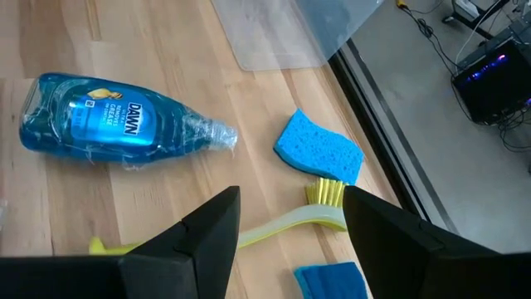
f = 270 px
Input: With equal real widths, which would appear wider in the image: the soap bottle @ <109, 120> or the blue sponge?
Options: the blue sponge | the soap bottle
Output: the soap bottle
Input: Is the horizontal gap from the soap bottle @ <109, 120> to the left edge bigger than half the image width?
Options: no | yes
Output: no
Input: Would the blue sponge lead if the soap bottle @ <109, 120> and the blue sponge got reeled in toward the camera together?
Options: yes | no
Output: no
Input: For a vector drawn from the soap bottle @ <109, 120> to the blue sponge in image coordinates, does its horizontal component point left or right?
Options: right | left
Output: right
